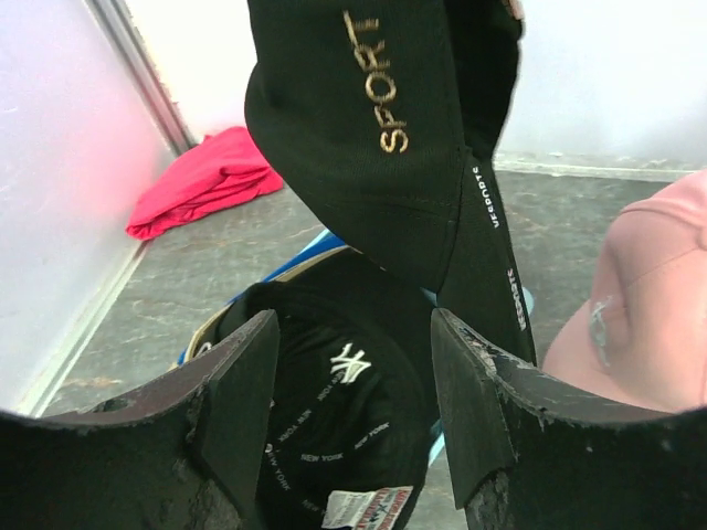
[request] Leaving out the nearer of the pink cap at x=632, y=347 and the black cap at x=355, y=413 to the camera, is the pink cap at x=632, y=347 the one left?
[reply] No
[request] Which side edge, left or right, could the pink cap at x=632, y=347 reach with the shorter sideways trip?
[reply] Right
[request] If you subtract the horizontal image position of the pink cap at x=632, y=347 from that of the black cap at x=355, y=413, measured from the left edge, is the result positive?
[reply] No
